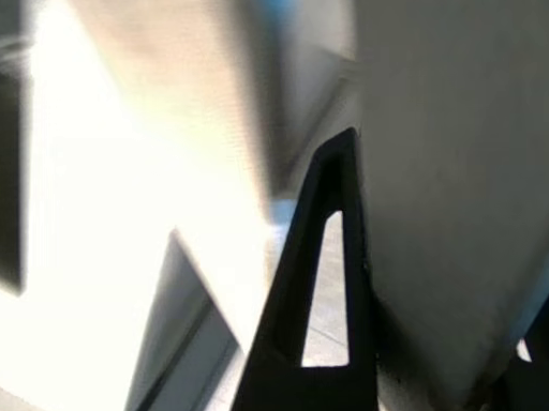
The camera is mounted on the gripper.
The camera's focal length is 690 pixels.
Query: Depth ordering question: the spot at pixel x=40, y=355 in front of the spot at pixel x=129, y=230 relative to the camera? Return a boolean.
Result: False
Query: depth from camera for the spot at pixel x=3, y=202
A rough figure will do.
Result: 648 mm.
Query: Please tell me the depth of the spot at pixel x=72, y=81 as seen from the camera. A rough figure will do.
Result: 401 mm.
